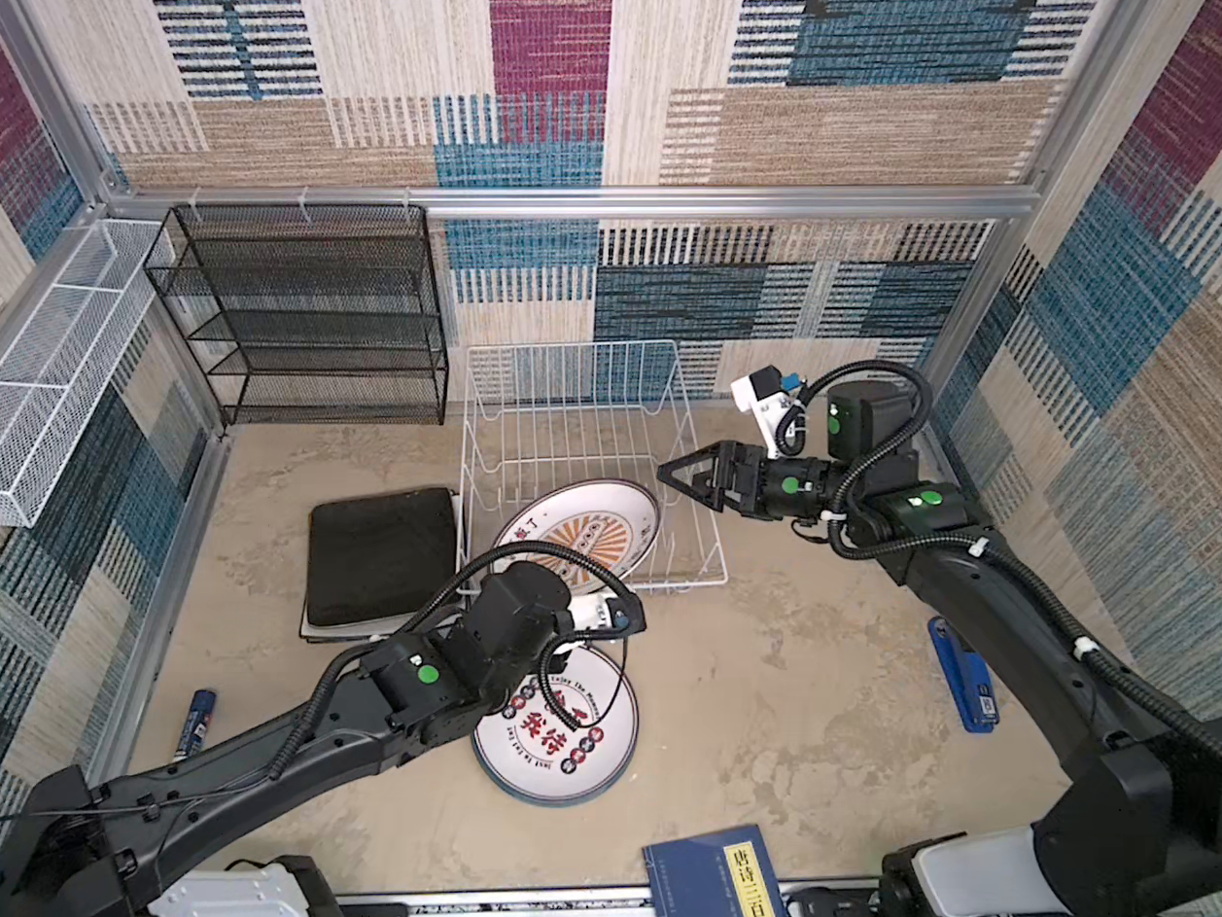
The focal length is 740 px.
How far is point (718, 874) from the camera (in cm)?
77.8
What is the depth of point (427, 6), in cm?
79.0
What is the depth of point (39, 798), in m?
0.42
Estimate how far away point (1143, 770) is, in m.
0.41
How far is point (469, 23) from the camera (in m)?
0.80
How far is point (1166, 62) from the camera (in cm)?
77.4
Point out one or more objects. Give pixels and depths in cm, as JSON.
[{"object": "black mesh shelf rack", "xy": [296, 314], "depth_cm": 111.4}]
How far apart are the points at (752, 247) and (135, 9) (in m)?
0.80
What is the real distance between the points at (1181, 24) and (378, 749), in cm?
103.0
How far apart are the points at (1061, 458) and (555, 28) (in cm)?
81.1
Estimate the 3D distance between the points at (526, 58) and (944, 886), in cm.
91.9
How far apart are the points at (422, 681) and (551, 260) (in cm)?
70.5
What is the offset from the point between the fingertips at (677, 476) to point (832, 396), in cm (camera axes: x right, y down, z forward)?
10.8, -6.9, -13.7
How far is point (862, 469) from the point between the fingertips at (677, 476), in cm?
20.6
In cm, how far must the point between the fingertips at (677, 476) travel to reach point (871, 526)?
22.6
